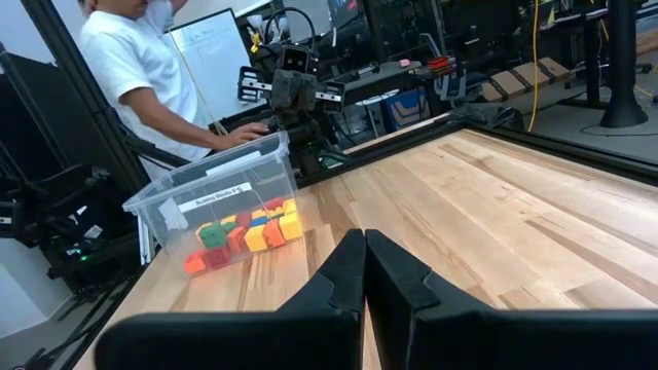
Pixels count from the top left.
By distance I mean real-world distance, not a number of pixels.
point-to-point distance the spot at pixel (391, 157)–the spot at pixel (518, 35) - 2263 millimetres
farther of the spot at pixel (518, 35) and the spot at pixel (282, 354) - the spot at pixel (518, 35)
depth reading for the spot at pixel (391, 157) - 761 millimetres
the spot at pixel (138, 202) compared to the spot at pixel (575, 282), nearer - the spot at pixel (575, 282)
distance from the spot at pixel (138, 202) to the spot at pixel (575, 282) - 536 millimetres
